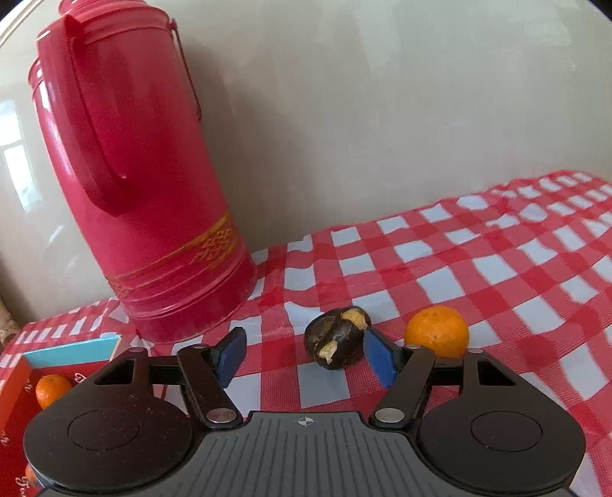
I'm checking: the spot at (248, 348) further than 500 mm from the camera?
No.
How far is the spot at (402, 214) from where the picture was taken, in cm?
32.4
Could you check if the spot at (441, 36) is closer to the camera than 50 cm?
Yes.
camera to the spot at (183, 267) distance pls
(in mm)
212
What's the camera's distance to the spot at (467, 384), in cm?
6.8
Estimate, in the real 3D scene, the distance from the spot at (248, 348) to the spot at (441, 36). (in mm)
407
